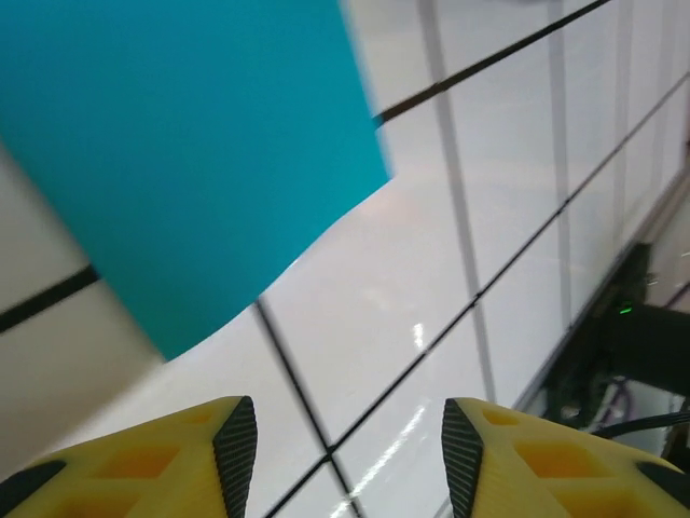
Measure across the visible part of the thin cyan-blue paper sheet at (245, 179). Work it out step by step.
Physical size ~ 10.0 cm
Edges: (32, 179), (386, 179)
Size in the image = 386 - 32 = 354 px
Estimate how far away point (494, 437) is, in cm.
7.0
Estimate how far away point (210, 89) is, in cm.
10.2
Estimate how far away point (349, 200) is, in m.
0.139
